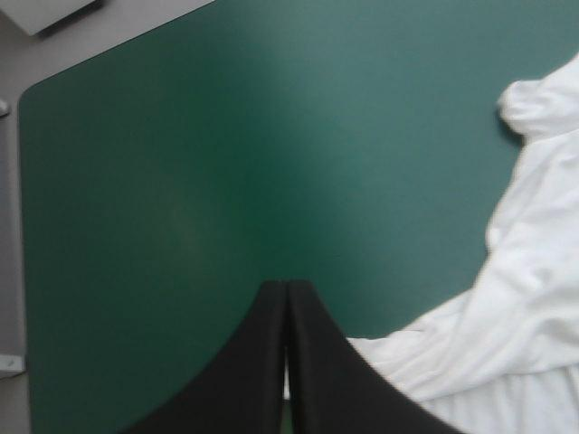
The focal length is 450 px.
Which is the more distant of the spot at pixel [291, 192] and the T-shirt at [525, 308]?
The spot at pixel [291, 192] is the farther one.

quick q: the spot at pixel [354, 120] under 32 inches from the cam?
Yes.

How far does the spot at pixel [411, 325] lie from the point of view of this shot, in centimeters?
Roughly 39.5 centimeters from the viewpoint.

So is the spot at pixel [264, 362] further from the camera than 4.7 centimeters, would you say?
Yes.

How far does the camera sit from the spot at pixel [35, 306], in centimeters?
Close to 51.8 centimeters.

